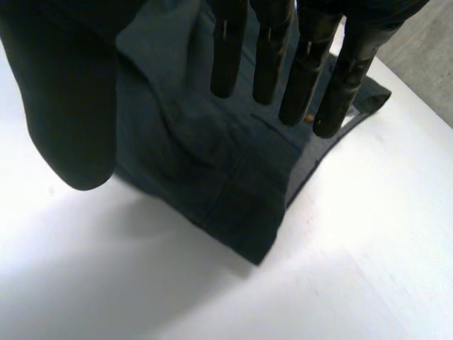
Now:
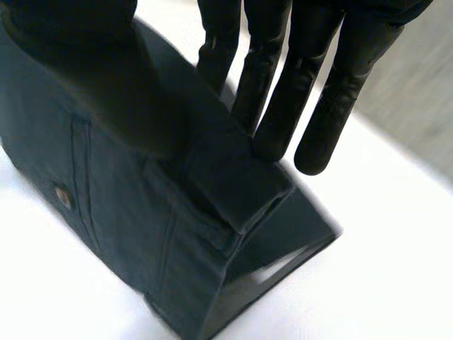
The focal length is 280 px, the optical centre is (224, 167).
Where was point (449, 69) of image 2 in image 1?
out of view
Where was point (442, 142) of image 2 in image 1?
out of view
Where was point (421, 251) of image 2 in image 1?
out of view
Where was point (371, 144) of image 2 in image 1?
[413, 110]
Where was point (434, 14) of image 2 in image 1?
out of view
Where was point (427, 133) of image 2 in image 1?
out of view
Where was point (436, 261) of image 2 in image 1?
out of view
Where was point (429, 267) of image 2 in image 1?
out of view
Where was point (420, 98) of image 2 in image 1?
out of view
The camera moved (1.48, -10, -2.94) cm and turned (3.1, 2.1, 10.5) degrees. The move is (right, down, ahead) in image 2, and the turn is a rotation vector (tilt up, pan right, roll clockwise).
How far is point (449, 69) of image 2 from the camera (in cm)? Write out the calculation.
Same point in image 1: out of view, so can't triangulate
Depth by eye ~ 54.9 cm
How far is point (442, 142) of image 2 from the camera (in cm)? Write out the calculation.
Same point in image 1: out of view, so can't triangulate
Depth by eye ~ 58.8 cm
